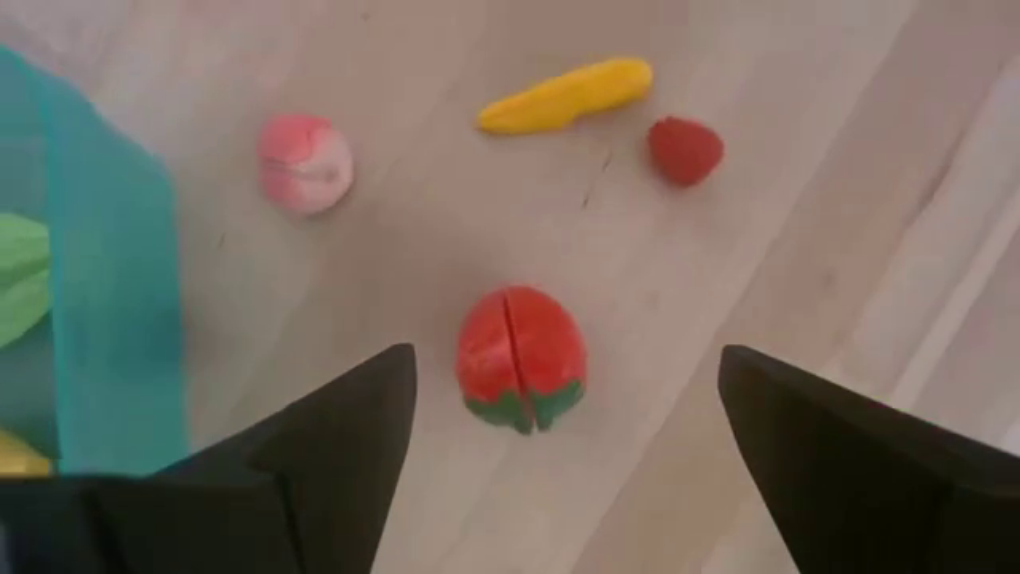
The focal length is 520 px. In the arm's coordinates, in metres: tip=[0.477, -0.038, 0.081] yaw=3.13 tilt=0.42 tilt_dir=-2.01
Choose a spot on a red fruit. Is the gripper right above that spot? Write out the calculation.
Red fruit: pixel (686, 144)
Spot straight below the gripper: (514, 347)
Offset right in the image ≈ 0.065 m
Offset up in the image ≈ 0.070 m
Image right, in the arm's axes = (cos(yaw), sin(yaw)) = (cos(3.13), sin(3.13)) = (-1.000, 0.012)
Image up, in the arm's axes = (-sin(yaw), cos(yaw)) = (-0.012, -1.000)
Move = offset right * image right + offset up * image up = 0.065 * (-1.000, 0.012) + 0.070 * (-0.012, -1.000) = (-0.066, -0.069) m
New position = tip + move = (0.477, -0.038) + (-0.066, -0.069) = (0.411, -0.107) m
Distance to move = sqrt((-0.066)^2 + (-0.069)^2) = 0.095 m
Lined up (within 0.02 m)? 0.095 >= 0.02, so no
